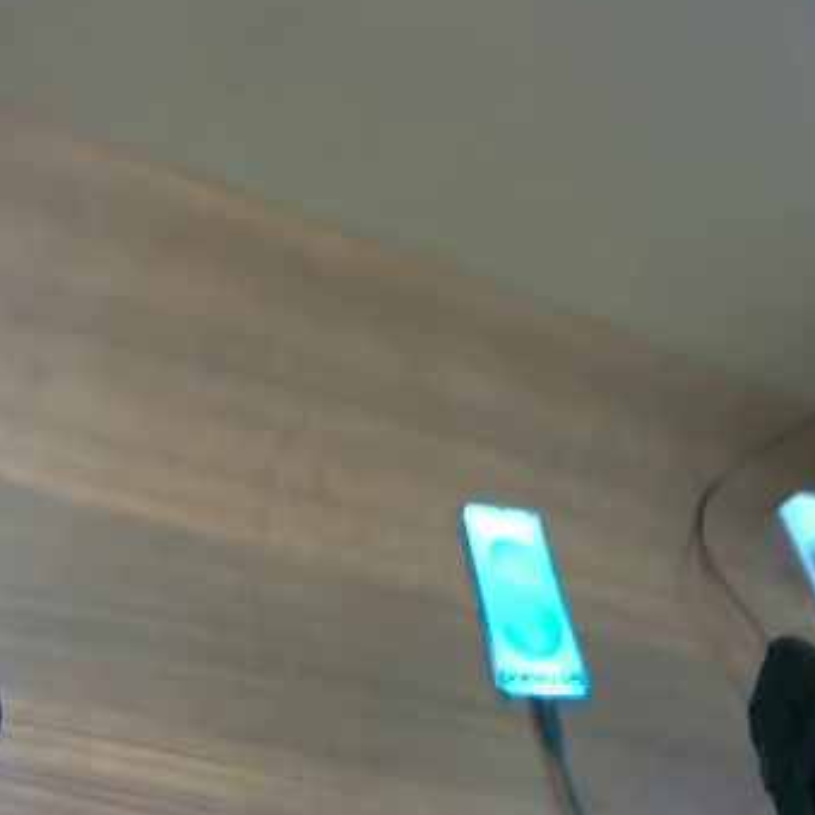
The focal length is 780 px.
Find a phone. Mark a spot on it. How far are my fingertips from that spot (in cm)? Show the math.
Where the fingertips would meet: at (373, 679), depth ≈ 9.5 cm
Phone: at (527, 621), depth ≈ 53.7 cm
Forward = object depth - fingertip depth = 53.7 - 9.5 = 44.2 cm
Right of the fingertips ≈ 10.2 cm
Down from the fingertips ≈ 11.7 cm
Straight-line distance = √(forward² + right² + down²) = √(44.2² + 10.2² + 11.7²) = 46.8 cm
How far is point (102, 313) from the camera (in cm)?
57.5
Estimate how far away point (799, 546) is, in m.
0.73
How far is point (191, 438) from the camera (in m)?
0.53
